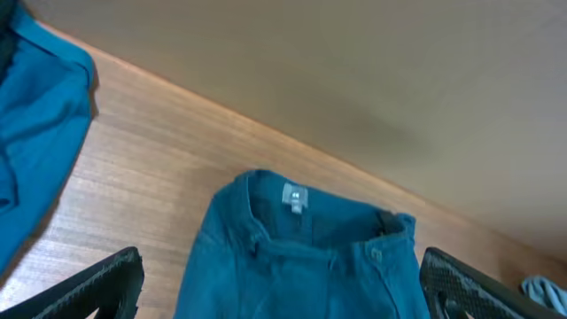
Question: Along the approach direction, how far must the gripper still advance to reach the navy fabric seen at (320, 262)?
Answer: 18.6 cm.

Question: Operator question: how far should I jog the arm left/right and up/down to center on the navy fabric seen at (320, 262)?
Answer: Right 4.4 cm, down 19.1 cm.

